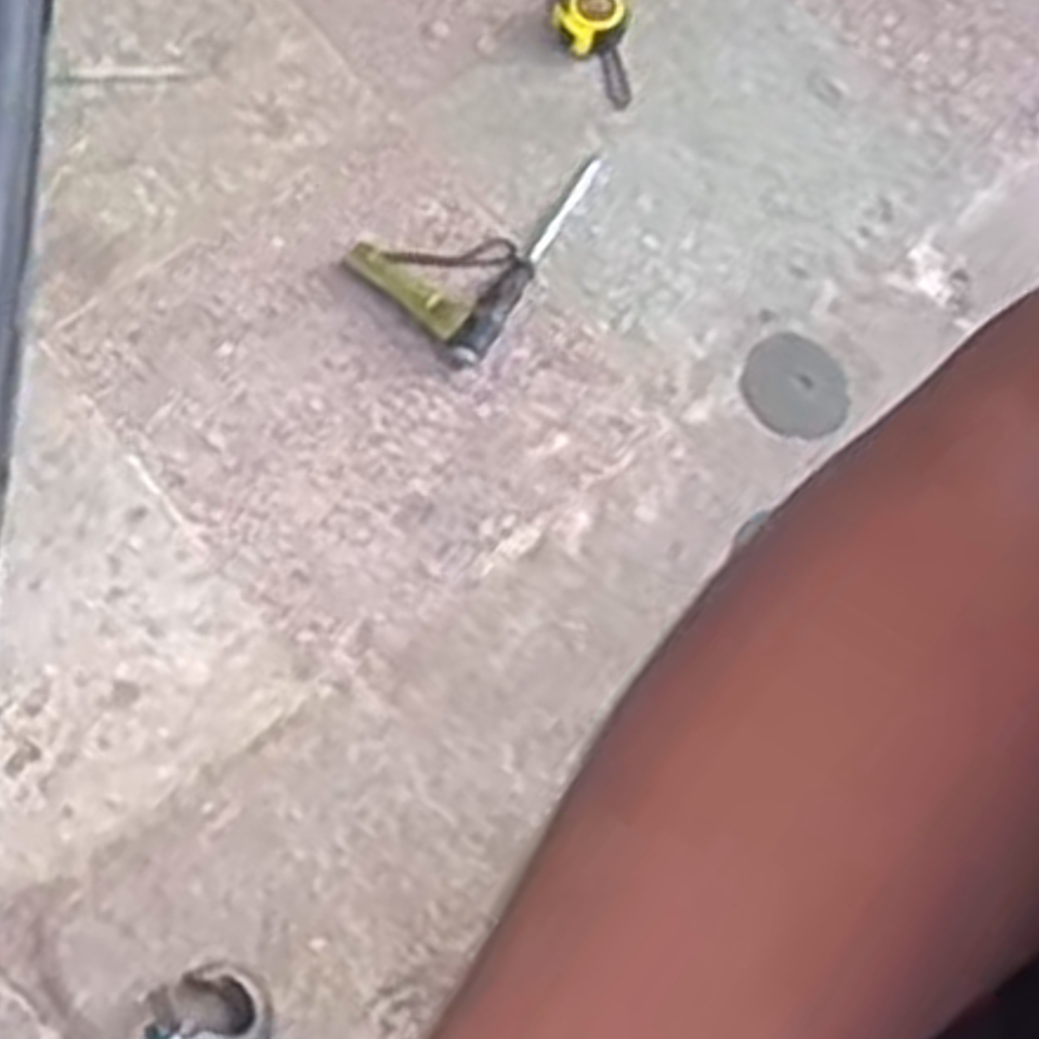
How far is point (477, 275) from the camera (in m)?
1.63
